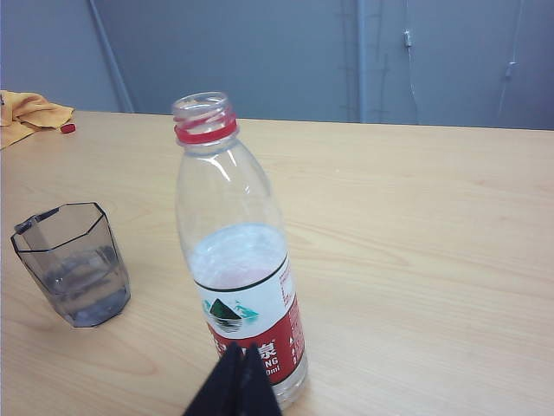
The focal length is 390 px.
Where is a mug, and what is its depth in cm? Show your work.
Pixel: (74, 264)
Opposite edges: (51, 209), (95, 326)
Size in the image = sqrt((95 - 51)^2 + (326 - 209)^2) = 125 px
Real size ≈ 12.1 cm
Distance = focal length * real size / size in the image = 390 * 12.1 / 125 = 37.8 cm
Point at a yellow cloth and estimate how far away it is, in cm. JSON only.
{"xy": [31, 112], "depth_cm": 99.2}
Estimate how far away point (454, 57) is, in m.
1.662
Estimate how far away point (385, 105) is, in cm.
189.9
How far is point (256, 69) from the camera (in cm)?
207.9
